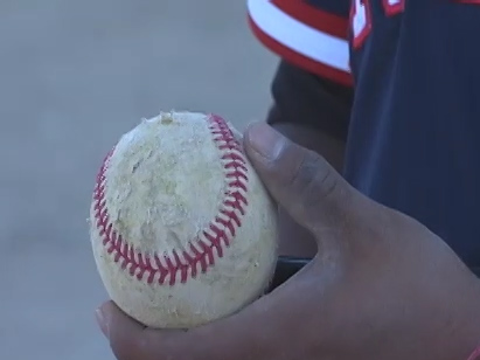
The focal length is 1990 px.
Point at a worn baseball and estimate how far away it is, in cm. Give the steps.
Position in the image: (181, 222)
Edges: (169, 112), (193, 325)
Apparent size = sqrt((193 - 169)^2 + (325 - 112)^2) = 214 px
Actual size ≈ 7.5 cm
Distance from the camera = focal length * actual size / apparent size = 1990 * 7.5 / 214 = 69.7 cm
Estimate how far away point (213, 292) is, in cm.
68.6
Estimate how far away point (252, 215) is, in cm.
69.9
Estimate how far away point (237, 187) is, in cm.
69.6
